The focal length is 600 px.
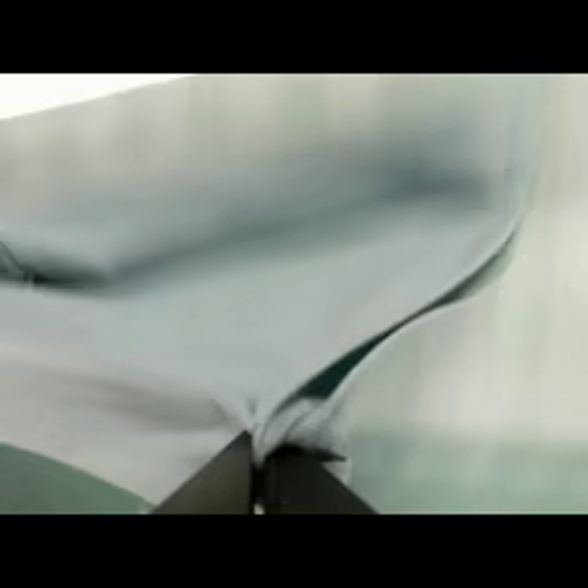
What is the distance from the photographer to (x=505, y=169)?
42.1cm

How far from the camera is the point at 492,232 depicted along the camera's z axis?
42.0 cm

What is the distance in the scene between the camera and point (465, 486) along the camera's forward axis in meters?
0.40

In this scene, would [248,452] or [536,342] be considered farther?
[536,342]

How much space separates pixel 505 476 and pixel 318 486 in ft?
0.95

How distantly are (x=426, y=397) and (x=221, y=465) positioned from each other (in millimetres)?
283

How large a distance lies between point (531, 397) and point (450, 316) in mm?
74

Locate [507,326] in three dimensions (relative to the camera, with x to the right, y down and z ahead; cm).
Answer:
(17.0, -0.1, 40.4)

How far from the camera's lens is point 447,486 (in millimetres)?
400

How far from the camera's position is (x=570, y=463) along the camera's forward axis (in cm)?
37.9

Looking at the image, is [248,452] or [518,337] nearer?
[248,452]

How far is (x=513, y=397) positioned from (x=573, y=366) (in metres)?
0.04

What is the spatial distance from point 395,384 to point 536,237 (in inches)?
5.42

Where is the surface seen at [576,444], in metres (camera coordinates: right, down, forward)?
(0.202, 0.074, 0.380)

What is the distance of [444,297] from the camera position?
1.374 feet

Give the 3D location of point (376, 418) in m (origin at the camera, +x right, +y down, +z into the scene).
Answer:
(0.085, 0.063, 0.419)

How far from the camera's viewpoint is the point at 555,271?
40.0 centimetres

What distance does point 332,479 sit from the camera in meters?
0.15

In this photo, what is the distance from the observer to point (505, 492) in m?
0.39

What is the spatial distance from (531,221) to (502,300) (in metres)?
0.06

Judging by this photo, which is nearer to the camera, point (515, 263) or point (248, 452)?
point (248, 452)
